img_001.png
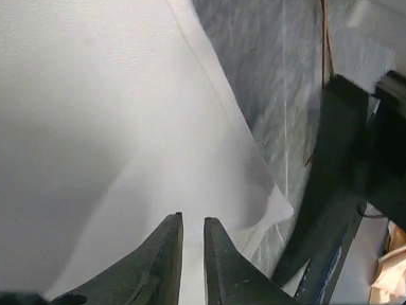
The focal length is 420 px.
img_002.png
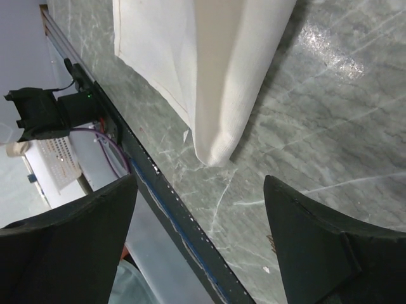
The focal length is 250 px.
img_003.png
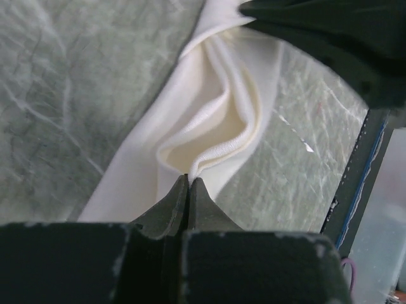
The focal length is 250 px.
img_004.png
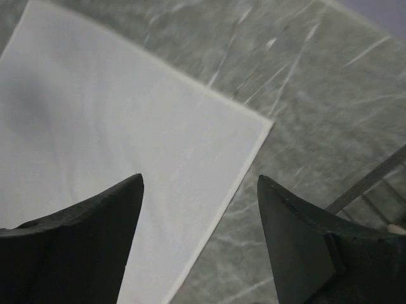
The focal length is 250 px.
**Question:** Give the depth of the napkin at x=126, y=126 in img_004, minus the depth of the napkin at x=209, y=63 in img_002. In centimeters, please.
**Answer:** 20.0

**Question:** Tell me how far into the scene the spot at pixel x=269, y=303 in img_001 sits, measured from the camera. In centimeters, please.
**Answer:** 7.5

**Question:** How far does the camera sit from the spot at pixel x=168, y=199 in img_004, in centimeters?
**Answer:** 37.7

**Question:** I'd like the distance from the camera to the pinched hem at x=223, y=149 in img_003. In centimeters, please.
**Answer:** 17.0

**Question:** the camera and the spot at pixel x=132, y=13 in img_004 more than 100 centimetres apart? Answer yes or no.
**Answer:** no

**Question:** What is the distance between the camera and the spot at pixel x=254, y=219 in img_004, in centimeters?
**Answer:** 35.2

